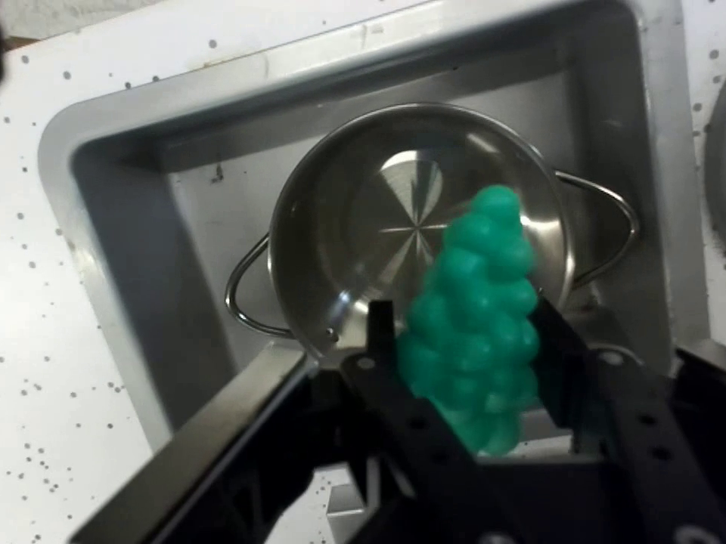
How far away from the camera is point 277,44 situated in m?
0.21

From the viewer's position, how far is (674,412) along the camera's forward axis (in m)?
0.11

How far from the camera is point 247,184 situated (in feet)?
0.89

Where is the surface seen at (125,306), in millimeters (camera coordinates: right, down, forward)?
(-107, 16, 252)

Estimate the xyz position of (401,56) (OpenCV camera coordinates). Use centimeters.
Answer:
(1.4, -8.0, 20.5)

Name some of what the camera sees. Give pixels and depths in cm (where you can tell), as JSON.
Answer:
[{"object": "green grapes", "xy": [478, 325], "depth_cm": 14.1}, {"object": "pot", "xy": [345, 204]}]

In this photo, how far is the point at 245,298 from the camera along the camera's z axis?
11.26 inches

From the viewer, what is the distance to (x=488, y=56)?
0.749ft

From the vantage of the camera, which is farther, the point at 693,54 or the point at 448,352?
the point at 693,54

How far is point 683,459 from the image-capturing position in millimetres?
87

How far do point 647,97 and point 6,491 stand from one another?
14.02 inches

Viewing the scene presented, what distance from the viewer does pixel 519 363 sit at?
0.475ft

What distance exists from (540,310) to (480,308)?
26 mm

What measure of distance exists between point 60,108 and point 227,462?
194mm

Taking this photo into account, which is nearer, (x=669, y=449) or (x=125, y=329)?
(x=669, y=449)

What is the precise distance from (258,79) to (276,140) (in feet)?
0.16

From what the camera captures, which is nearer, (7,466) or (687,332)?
(687,332)

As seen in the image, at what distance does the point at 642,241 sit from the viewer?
0.22 metres
